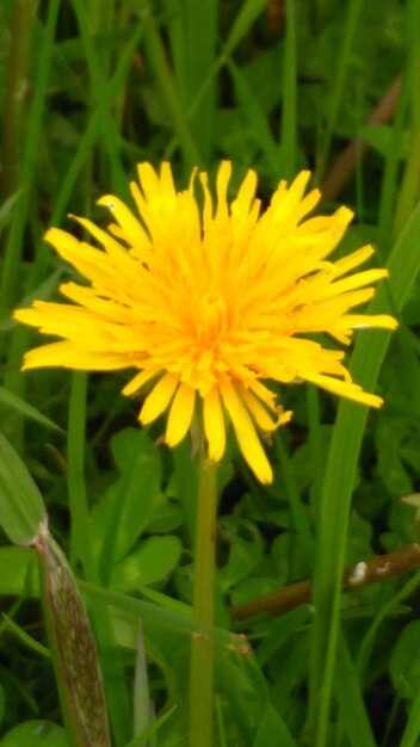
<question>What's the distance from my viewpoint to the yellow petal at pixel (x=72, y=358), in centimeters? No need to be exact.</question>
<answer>19</answer>
